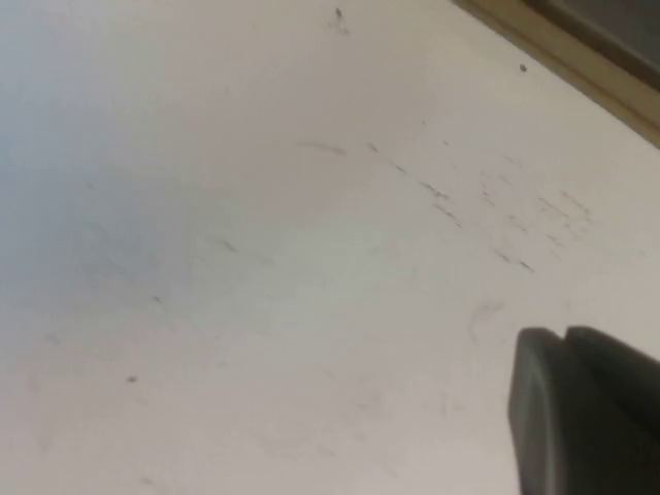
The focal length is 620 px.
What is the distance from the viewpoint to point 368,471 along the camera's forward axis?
0.283m

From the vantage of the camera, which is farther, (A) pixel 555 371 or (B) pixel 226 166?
(B) pixel 226 166

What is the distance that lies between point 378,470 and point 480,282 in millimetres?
103

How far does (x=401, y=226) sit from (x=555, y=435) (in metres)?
0.247

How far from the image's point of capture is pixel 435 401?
0.293 m

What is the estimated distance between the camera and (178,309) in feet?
0.982

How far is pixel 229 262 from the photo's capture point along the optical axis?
0.307 metres

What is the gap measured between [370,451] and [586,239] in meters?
0.152

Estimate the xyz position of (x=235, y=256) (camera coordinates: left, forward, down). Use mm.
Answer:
(43, 308, 1)

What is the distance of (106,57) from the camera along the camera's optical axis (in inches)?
13.20

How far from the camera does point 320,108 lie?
335 millimetres

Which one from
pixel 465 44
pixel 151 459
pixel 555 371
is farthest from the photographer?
pixel 465 44

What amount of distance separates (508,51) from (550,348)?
282 mm

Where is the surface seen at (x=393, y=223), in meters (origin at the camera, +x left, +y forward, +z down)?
(-0.037, 0.317, -0.016)

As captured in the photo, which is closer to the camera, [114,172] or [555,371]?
[555,371]

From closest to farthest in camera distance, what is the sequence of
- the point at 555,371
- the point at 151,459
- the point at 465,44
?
the point at 555,371
the point at 151,459
the point at 465,44

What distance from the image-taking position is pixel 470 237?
0.317m

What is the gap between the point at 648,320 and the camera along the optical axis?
309 mm

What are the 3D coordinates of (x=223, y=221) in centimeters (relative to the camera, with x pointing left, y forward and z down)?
(4.9, 31.3, -1.7)

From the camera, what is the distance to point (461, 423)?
0.292 meters

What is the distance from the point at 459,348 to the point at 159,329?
0.144 meters

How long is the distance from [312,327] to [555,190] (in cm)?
14.5
